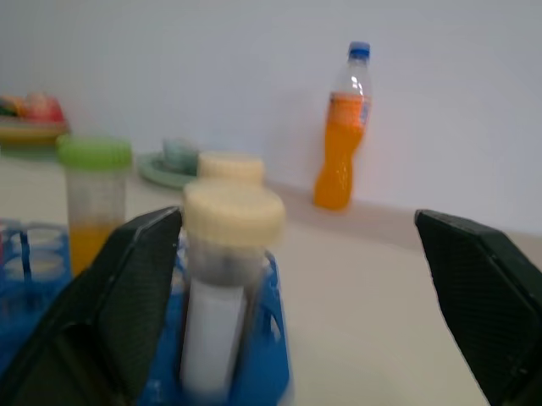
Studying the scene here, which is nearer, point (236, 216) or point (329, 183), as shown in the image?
point (236, 216)

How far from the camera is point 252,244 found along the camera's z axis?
11.3 cm

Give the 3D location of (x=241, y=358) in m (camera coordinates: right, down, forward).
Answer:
(-0.010, 0.065, 0.137)

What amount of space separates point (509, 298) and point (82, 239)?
0.19 m

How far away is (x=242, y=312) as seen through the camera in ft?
0.41

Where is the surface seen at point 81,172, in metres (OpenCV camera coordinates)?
(-0.092, -0.015, 0.165)

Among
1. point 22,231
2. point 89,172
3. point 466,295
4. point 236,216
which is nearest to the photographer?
point 466,295

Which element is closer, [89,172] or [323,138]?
[89,172]

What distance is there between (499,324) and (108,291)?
2.93 inches

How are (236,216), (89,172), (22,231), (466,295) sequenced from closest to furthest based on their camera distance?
(466,295), (236,216), (89,172), (22,231)

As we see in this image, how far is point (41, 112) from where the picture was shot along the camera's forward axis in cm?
71.1

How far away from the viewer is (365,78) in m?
0.50

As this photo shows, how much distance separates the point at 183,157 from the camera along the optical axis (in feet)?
1.72

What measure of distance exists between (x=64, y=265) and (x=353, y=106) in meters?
0.43

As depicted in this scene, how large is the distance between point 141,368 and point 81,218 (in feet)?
0.43

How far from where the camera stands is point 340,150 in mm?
517

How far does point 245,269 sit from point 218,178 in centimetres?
6.7

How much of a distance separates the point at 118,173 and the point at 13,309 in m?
0.09

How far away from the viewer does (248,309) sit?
12.9 cm

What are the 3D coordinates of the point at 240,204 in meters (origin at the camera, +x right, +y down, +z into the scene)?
(-0.009, 0.001, 0.115)

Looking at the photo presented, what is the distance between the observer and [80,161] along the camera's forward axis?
162 millimetres

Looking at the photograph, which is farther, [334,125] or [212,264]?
[334,125]

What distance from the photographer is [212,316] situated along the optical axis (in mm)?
124
